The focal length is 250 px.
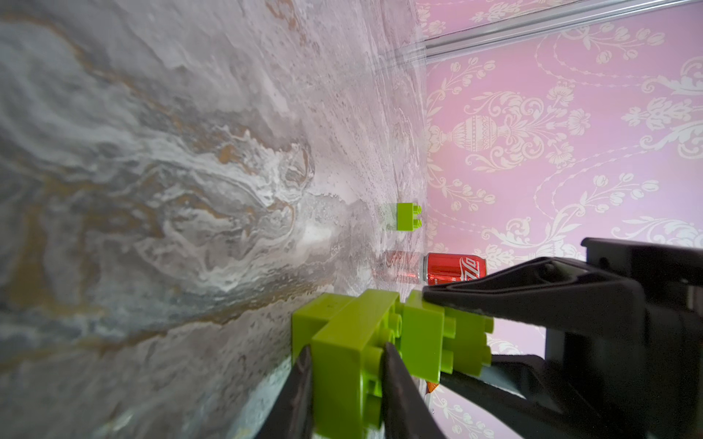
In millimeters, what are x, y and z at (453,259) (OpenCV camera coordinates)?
(210, 83, 497)

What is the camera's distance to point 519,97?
56.7 centimetres

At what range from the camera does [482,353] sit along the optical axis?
0.125 metres

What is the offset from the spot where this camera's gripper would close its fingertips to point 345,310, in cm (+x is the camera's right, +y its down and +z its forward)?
(-0.2, -1.0, 1.6)

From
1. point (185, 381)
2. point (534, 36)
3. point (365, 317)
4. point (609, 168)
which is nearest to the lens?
point (185, 381)

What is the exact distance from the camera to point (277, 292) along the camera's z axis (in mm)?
101

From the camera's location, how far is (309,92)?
0.124m

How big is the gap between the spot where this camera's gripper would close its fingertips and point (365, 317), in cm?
1.5

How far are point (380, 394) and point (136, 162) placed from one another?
0.097m

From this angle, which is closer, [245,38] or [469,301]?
[245,38]

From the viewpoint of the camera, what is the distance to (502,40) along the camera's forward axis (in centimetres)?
56.1

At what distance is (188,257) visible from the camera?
0.224ft

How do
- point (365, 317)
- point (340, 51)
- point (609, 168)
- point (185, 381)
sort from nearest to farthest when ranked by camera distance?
point (185, 381), point (365, 317), point (340, 51), point (609, 168)

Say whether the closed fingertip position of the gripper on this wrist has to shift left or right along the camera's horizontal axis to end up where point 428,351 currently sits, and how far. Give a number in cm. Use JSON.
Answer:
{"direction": "right", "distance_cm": 3.8}

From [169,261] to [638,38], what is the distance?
82.4cm

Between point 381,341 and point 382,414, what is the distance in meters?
0.022

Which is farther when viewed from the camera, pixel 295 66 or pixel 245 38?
pixel 295 66

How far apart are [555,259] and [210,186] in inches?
6.73

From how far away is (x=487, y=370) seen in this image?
0.141 metres

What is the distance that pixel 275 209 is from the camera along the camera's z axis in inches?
3.96

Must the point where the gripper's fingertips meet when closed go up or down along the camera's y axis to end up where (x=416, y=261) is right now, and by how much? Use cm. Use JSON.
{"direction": "down", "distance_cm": 2.4}

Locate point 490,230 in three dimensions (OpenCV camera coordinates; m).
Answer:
(0.345, 0.034, 0.601)

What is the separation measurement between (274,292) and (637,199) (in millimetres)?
737

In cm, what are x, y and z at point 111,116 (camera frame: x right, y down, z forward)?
(-5.1, -2.0, 5.3)

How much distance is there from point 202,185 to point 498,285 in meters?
0.151

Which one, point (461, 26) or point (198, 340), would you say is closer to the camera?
point (198, 340)

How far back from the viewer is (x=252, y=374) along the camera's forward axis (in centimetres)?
8.9
